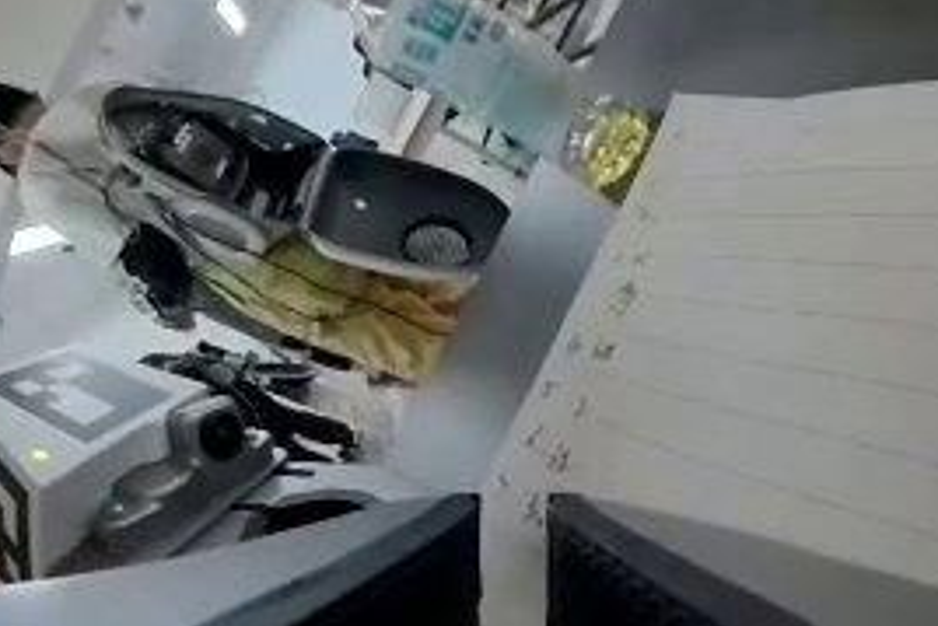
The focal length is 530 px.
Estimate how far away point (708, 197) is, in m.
0.246
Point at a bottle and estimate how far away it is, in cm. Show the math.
Pixel: (439, 40)
Edges: (456, 107), (508, 16)
Size in pixels = sqrt((508 - 456)^2 + (107 - 16)^2) = 105 px
Physical size: about 5.9 cm
Depth = focal length * physical size / size in pixels = 530 * 5.9 / 105 = 29.8 cm
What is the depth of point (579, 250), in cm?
33.5
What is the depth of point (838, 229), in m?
0.174
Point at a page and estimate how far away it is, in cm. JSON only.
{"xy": [908, 333], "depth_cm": 13.6}
